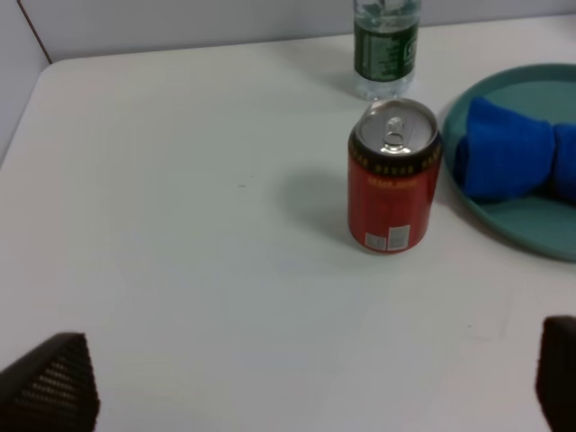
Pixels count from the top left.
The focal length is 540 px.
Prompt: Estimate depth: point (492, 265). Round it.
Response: Around 18 inches

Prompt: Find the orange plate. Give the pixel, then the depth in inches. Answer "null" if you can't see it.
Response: null

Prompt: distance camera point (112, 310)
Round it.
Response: Around 17 inches

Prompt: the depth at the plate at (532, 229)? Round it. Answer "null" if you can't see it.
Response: Around 19 inches

